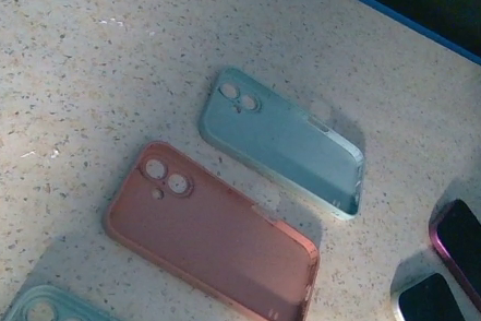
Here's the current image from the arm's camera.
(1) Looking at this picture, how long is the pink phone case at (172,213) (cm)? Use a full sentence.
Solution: The longest measurement of the pink phone case at (172,213) is around 15.0 cm.
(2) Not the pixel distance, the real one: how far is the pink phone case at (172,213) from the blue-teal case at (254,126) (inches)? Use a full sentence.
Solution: The blue-teal case at (254,126) lies at a distance from the pink phone case at (172,213) of about 4.3 in.
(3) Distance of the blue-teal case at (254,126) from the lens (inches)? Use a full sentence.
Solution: The range from the camera to the blue-teal case at (254,126) is 13.2 in.
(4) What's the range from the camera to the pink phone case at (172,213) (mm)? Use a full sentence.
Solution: In this image, the depth of the pink phone case at (172,213) is roughly 276 mm.
